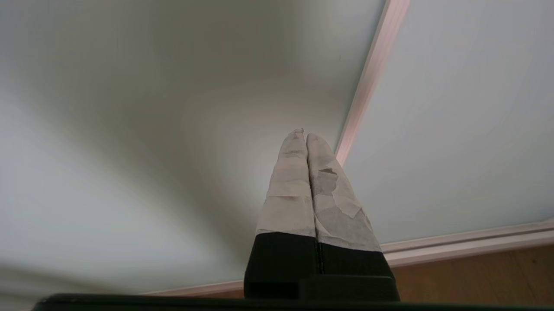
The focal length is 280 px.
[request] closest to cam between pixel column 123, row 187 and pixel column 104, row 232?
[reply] pixel column 123, row 187
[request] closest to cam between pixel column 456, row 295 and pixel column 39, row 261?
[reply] pixel column 39, row 261
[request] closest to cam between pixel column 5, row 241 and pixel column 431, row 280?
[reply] pixel column 5, row 241
